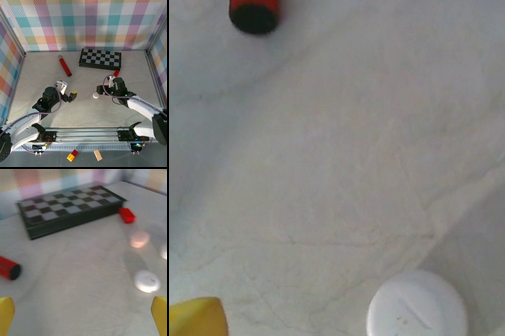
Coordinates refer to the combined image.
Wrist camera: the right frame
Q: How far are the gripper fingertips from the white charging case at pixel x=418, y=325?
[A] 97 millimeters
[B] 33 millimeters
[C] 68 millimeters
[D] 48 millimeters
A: A
